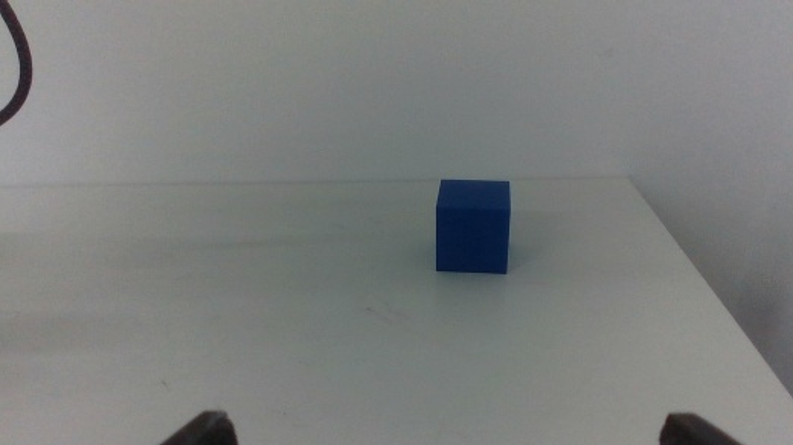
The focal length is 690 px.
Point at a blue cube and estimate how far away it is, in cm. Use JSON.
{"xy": [471, 200], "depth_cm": 47.3}
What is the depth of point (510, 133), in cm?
62.8
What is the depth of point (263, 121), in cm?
62.8
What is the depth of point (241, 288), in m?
0.477
